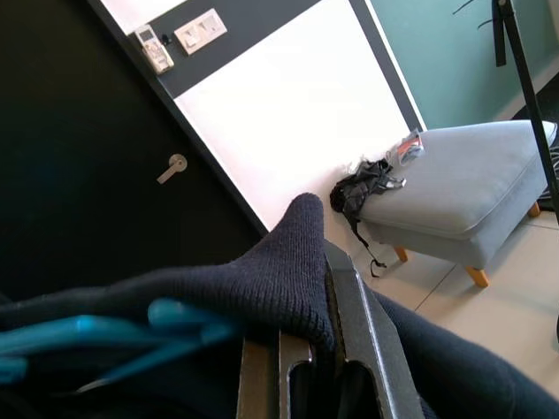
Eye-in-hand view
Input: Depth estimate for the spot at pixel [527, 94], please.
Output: Approximately 25 inches
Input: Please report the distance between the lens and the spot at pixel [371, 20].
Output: Approximately 54 inches
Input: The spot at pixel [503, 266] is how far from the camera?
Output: Approximately 45 inches
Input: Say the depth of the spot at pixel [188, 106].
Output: Approximately 46 inches
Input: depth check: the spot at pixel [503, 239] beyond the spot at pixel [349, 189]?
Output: No
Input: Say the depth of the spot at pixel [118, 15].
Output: Approximately 42 inches
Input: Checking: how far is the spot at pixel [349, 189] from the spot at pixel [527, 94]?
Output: Approximately 27 inches
